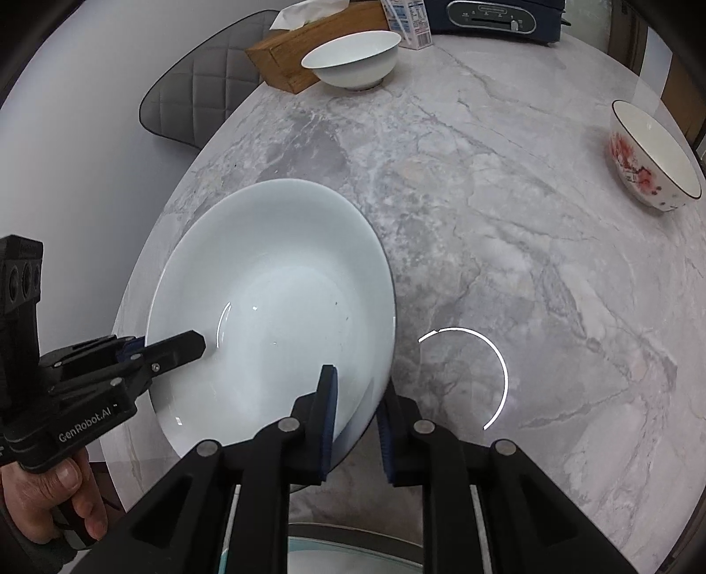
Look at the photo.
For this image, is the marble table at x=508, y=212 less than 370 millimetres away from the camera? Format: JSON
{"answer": true}
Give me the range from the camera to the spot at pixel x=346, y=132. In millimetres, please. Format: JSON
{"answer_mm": 237}
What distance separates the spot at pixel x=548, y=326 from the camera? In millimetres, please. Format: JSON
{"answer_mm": 140}
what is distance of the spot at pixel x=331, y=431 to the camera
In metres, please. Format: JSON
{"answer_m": 0.088}
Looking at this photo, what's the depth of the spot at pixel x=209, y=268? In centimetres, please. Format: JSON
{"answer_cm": 16.2}
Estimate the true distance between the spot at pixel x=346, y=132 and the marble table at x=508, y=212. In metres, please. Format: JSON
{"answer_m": 0.178}
